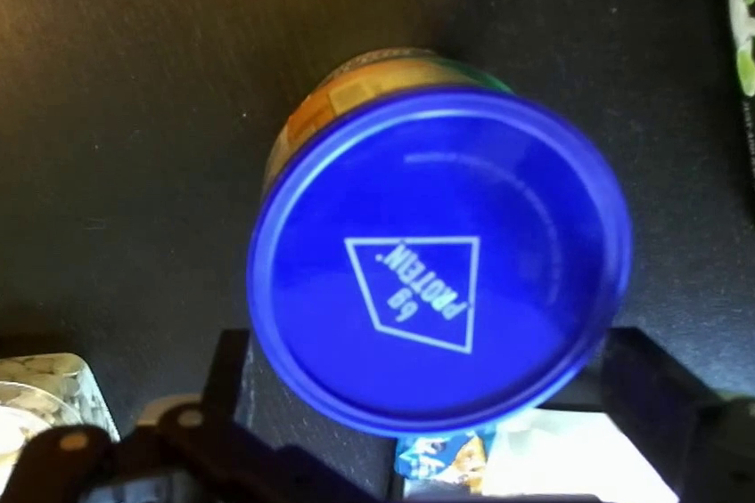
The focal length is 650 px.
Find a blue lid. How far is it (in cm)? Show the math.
Pixel: (437, 256)
Opposite edges: (247, 273), (630, 247)
Size in the image = sqrt((630 - 247)**2 + (273 - 247)**2) = 384 px
True size ~ 8.7 cm
Distance from the camera = focal length * true size / size in the image = 650 * 8.7 / 384 = 14.7 cm
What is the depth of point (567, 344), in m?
0.160
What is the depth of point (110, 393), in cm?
31.7
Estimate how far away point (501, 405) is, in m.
0.167
